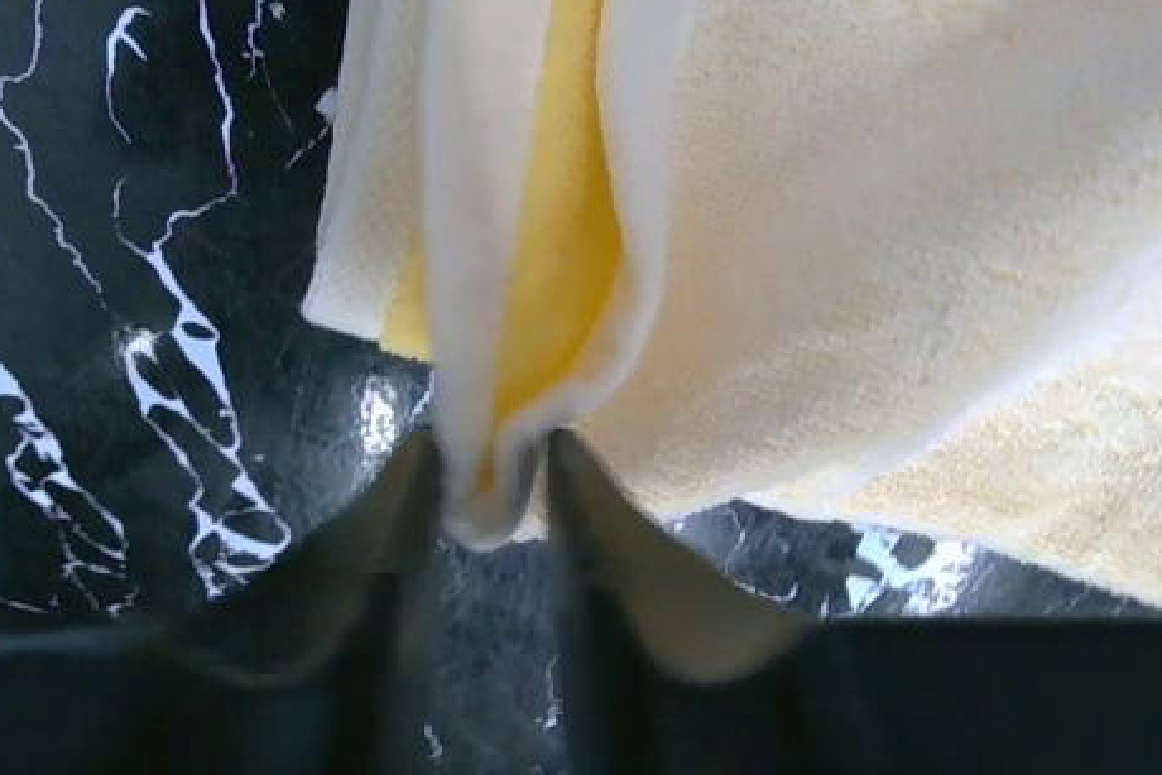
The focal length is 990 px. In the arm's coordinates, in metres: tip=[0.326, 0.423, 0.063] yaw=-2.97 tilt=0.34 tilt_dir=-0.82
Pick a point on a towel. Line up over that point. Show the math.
Towel: at (822, 97)
Going straight down, the gripper lands at: (491, 450)
Error right in the picture ~ 0.043 m
Error up in the picture ~ 0.047 m
Picture right, in the arm's axes = (cos(yaw), sin(yaw)) = (cos(-2.97), sin(-2.97)) = (-0.985, -0.171)
Picture up, in the arm's axes = (-sin(yaw), cos(yaw)) = (0.171, -0.985)
Move = error right * picture right + error up * picture up = 0.043 * (-0.985, -0.171) + 0.047 * (0.171, -0.985) = (-0.034, -0.054) m
New position = tip + move = (0.326, 0.423) + (-0.034, -0.054) = (0.292, 0.369) m
Distance to move = sqrt((-0.034)**2 + (-0.054)**2) = 0.064 m
Lined up before the move (within 0.02 m)? 0.064 >= 0.02, so no
